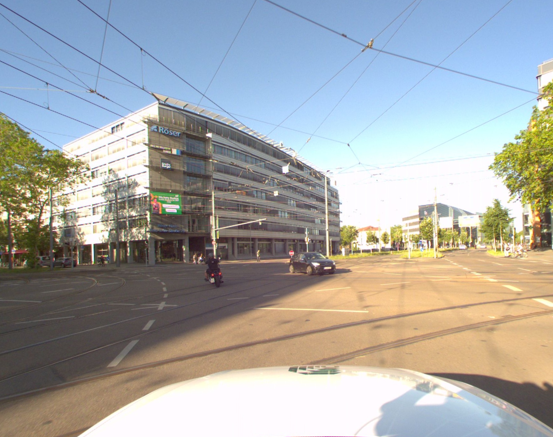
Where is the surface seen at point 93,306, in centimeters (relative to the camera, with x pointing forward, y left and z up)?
(1044, 582, -281)

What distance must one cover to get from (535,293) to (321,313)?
6719 mm

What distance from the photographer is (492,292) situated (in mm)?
8754

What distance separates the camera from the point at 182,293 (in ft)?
40.7

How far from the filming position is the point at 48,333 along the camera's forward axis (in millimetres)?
6653

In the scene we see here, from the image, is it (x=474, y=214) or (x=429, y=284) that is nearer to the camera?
(x=429, y=284)

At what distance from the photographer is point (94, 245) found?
6038 cm

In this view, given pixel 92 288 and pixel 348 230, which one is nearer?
pixel 92 288

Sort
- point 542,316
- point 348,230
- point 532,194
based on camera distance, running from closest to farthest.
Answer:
point 542,316 → point 532,194 → point 348,230

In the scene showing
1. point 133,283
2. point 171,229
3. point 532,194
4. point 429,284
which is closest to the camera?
point 429,284

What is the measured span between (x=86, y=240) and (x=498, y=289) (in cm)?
6723

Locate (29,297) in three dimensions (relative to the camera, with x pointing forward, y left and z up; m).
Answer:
(13.48, 9.88, -3.22)

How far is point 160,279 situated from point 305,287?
37.7 ft

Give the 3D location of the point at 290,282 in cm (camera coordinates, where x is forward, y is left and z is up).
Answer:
(1479, -71, -307)

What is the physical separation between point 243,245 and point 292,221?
59.3ft

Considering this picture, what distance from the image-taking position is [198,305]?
9.24 meters

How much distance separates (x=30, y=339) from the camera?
6.26 m

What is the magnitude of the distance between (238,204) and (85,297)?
155ft

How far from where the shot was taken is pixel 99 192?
196 ft

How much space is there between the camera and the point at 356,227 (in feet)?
190

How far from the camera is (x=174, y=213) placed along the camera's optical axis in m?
50.4

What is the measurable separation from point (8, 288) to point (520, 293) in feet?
78.8

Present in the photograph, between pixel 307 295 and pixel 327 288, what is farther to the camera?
pixel 327 288
